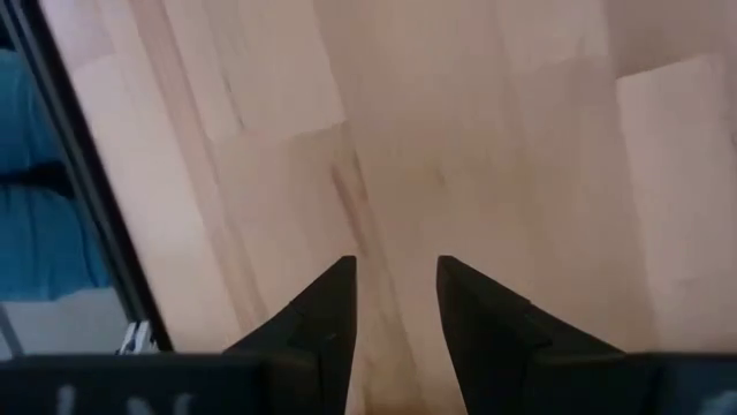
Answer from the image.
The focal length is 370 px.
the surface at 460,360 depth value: 8.8 cm.
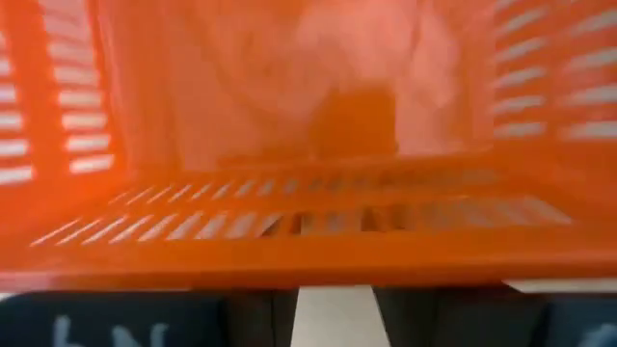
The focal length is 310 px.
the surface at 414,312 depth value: 7.1 cm.
